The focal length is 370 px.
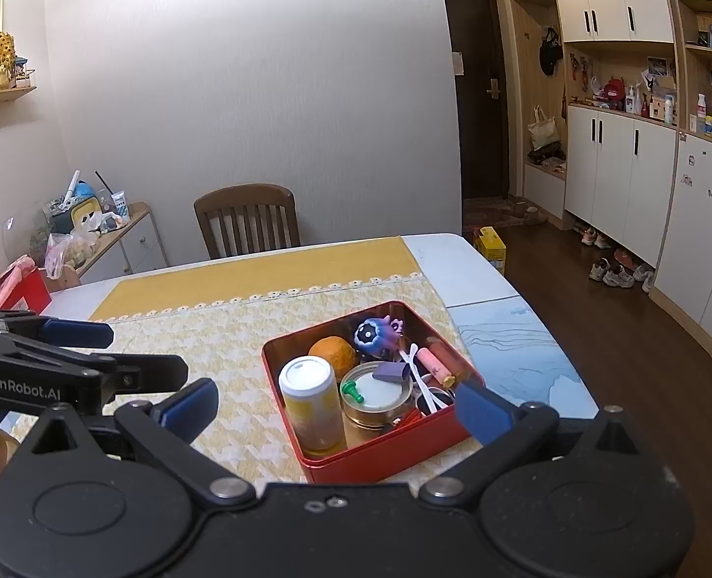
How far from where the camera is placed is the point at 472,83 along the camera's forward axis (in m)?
2.597

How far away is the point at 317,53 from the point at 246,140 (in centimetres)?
42.6

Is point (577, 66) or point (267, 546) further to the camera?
point (577, 66)

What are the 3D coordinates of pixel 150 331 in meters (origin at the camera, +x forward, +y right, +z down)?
(0.563, -0.356, 0.072)

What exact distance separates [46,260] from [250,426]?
844 millimetres

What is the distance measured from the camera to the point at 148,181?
1263 mm

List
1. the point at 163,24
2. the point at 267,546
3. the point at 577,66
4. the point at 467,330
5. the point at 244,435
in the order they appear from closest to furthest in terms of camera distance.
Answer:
the point at 267,546
the point at 244,435
the point at 467,330
the point at 163,24
the point at 577,66

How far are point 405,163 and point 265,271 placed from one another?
0.894 meters

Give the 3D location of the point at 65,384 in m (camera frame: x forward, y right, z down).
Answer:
(0.099, -0.106, 0.035)

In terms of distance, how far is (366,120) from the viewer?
127.5cm

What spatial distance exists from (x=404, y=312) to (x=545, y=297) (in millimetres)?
1637

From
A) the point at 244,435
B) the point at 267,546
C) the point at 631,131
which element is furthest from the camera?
the point at 631,131

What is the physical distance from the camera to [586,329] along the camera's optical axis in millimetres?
1514

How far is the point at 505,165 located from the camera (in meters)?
2.973

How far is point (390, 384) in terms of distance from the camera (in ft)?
1.229

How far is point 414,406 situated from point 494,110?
3109mm

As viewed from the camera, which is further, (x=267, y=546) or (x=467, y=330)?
(x=467, y=330)

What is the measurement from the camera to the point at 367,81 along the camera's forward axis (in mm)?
1198

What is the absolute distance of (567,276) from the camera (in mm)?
1929

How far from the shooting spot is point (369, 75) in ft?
3.893

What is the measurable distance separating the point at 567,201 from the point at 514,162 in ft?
2.385

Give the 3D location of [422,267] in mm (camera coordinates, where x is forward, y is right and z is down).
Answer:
(650, 120, -38)

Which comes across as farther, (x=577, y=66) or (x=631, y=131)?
(x=577, y=66)
